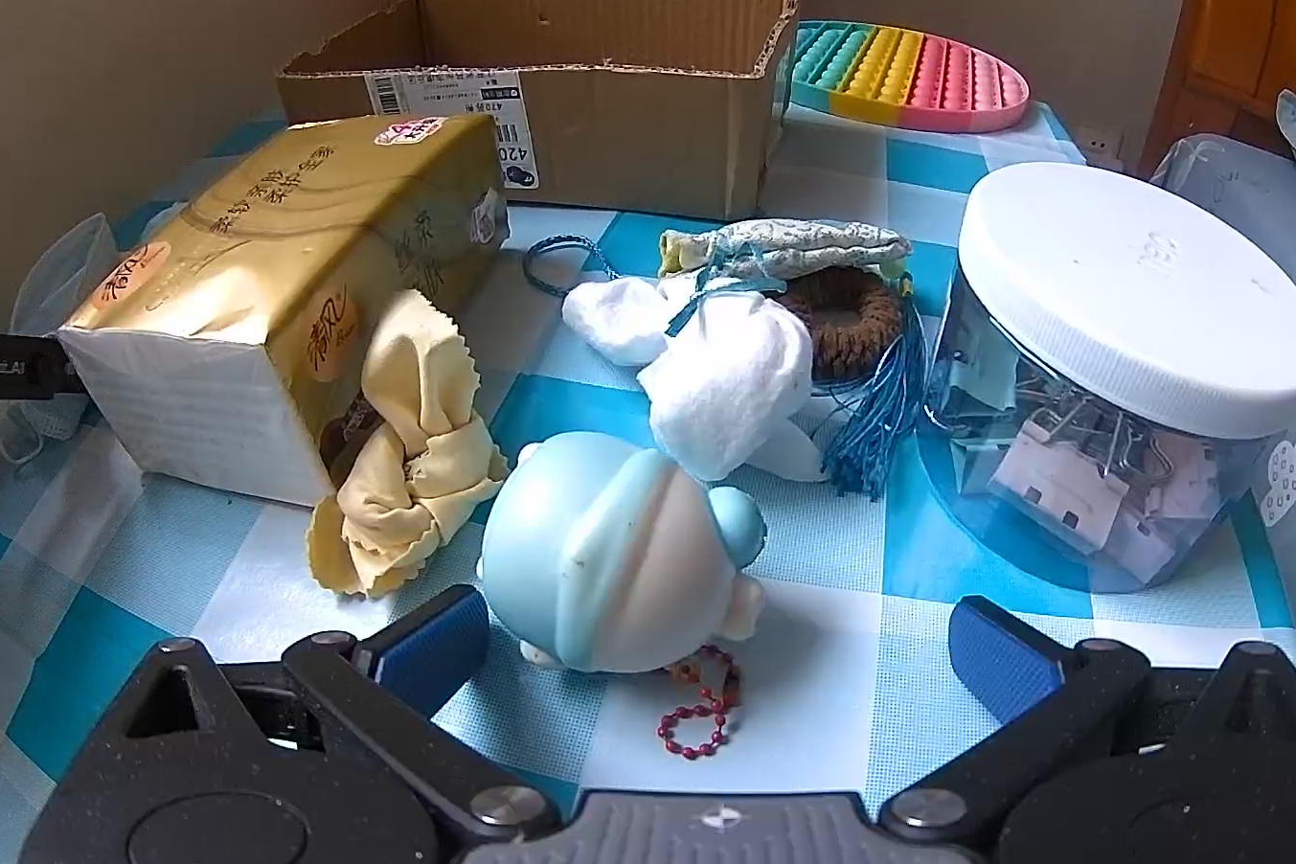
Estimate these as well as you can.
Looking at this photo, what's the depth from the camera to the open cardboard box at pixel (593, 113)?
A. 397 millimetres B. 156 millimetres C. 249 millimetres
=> C
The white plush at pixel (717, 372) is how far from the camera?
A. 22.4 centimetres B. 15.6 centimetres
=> B
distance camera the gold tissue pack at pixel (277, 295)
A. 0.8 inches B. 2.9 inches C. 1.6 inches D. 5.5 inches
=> D
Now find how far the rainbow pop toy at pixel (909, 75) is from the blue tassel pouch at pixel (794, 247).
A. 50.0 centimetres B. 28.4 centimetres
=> B
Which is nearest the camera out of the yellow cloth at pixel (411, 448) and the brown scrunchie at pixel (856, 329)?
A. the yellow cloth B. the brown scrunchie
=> A
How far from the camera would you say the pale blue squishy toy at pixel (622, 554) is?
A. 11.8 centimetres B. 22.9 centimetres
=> A
